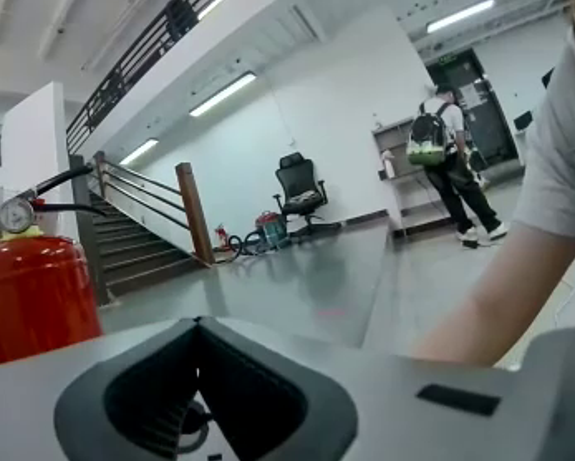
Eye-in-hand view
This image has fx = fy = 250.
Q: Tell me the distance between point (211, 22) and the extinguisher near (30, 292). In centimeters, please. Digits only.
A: 319.5
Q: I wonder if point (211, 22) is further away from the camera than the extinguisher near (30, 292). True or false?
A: true
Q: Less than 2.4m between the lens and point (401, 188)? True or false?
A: false
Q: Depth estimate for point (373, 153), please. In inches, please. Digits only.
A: 123.8
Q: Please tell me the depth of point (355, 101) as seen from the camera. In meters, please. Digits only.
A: 3.074
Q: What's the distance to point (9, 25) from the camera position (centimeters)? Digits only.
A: 179.1
